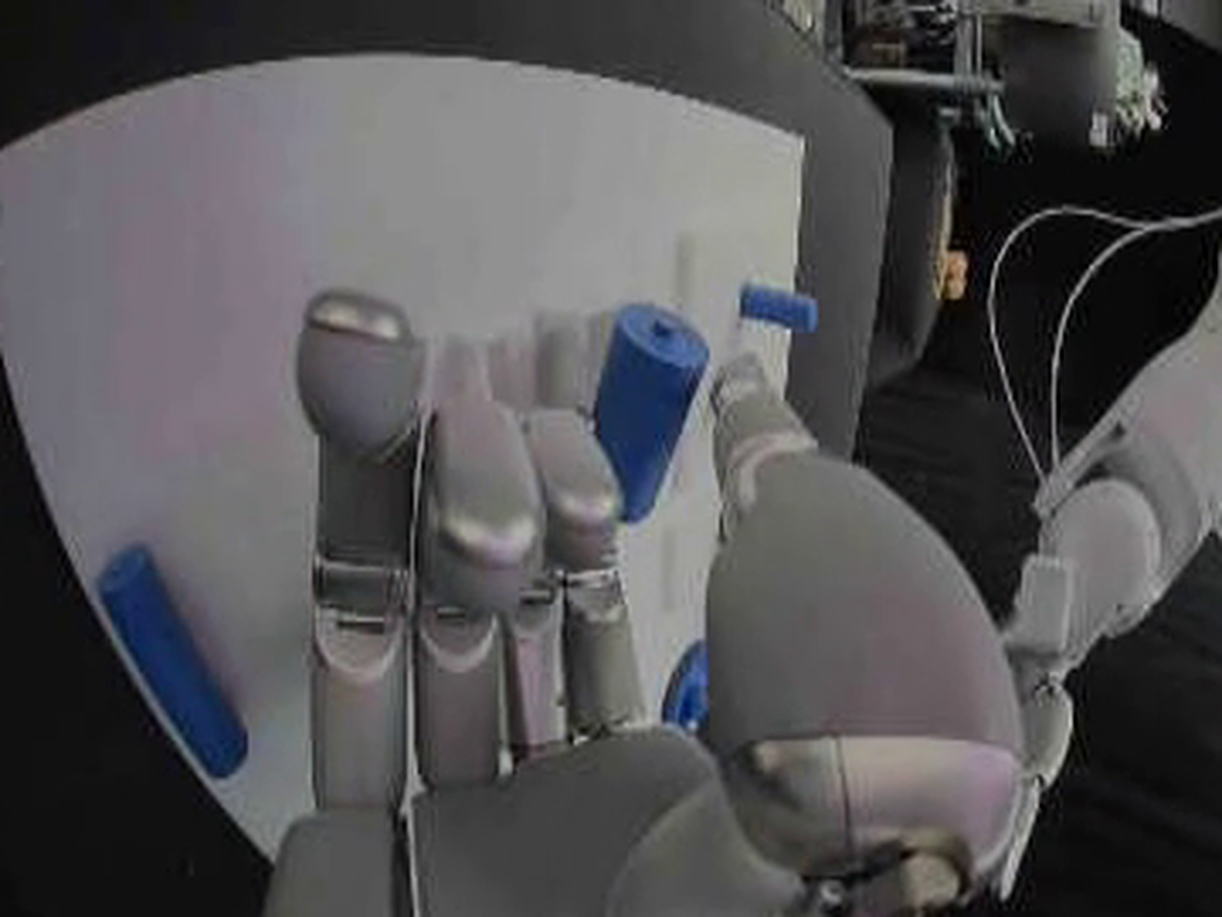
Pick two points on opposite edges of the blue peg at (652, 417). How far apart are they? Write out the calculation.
Physical size ≈ 3.2 cm
Endpoints: (596, 403), (685, 426)
Apparent size = √((685 - 596)² + (426 - 403)²) = 92 px
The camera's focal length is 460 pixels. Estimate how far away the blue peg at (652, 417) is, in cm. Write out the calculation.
Distance = focal length × physical size / apparent size = 460 × 3.2 / 92 = 16.0 cm
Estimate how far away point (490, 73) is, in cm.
11.3
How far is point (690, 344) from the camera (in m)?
0.162
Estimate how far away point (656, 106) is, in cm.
17.1
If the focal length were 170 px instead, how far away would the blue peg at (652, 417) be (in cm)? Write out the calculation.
Distance = focal length × physical size / apparent size = 170 × 3.2 / 92 = 5.9 cm
